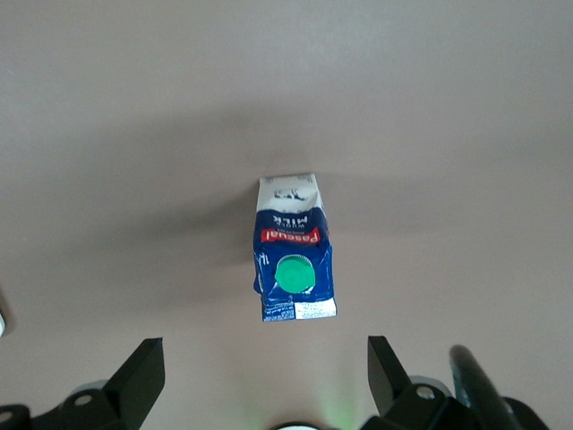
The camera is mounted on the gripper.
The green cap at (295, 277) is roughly 3 cm across.
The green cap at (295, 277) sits 29 cm from the camera.
